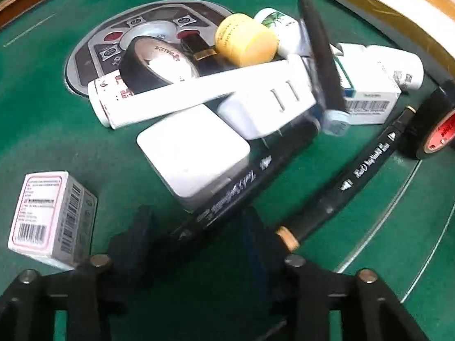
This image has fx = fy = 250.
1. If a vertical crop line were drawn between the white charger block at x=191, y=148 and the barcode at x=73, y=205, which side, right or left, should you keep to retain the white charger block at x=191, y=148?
Right.
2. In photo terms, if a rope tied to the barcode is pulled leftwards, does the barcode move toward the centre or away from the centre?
Away from the centre.
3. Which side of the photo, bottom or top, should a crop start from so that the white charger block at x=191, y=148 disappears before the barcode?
Top.
